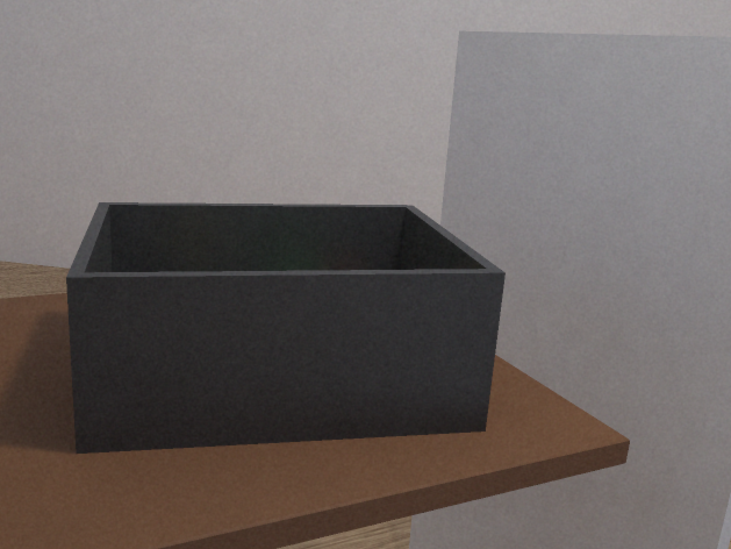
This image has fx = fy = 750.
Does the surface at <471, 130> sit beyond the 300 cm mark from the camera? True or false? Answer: False.
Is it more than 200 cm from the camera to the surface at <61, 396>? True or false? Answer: False.
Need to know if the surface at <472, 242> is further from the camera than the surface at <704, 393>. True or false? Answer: True.
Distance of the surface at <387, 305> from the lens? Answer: 70.7 cm.
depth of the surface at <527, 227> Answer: 115.6 cm.
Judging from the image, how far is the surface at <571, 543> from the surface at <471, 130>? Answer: 66.2 cm.
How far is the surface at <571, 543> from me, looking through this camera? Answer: 112.5 cm.
